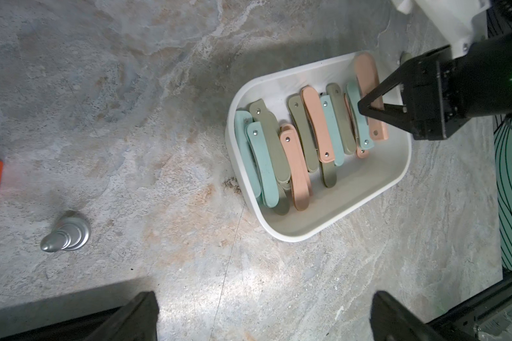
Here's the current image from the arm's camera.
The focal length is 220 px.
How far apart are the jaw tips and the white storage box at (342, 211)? roughly 0.182 m
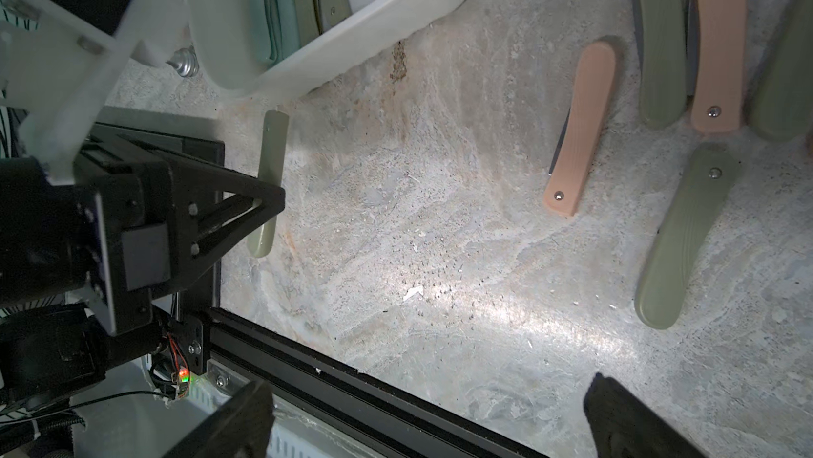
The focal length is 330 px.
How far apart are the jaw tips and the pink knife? roughly 0.177 m
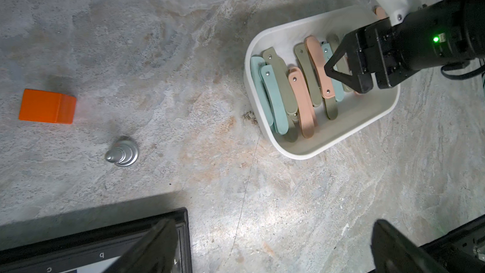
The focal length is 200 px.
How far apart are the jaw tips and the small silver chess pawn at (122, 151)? roughly 0.198 m
